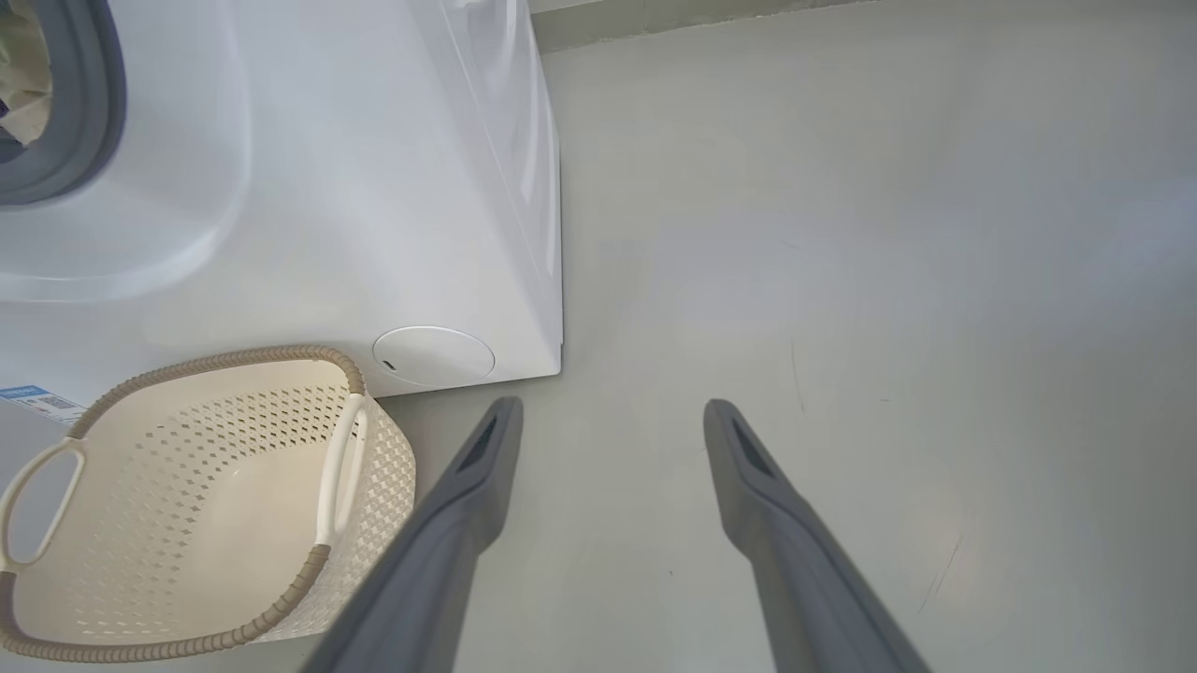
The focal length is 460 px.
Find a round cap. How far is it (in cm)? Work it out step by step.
Location: (432, 355)
Opposite edges: (374, 358), (495, 358)
Size in pixels = 495 − 374 = 121 px
Real size ≈ 10.8 cm
Depth = focal length × real size / size in pixels = 460 × 10.8 / 121 = 41.1 cm
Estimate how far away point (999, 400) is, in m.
0.388
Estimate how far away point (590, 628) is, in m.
0.349
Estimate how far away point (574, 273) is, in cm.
54.6
